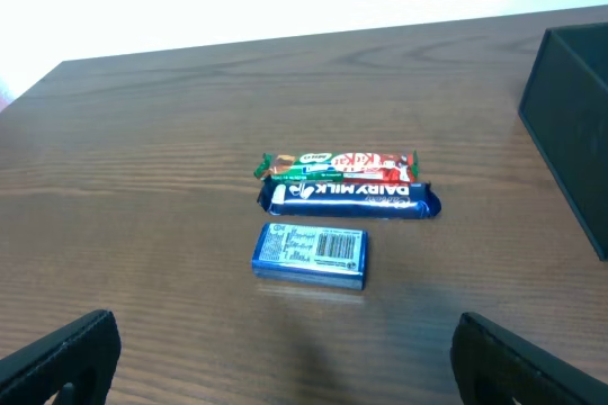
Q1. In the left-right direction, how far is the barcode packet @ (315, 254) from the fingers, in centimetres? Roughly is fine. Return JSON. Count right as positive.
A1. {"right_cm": 2}

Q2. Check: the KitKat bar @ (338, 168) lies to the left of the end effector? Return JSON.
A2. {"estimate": false}

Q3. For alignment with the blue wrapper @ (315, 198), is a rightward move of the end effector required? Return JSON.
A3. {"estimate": true}

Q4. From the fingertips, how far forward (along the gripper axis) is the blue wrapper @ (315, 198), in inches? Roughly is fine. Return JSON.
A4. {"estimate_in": 8}

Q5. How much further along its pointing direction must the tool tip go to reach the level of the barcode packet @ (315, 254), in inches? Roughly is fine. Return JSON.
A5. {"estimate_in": 5}

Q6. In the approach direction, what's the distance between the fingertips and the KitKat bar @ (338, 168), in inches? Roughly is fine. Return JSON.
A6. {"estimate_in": 9}

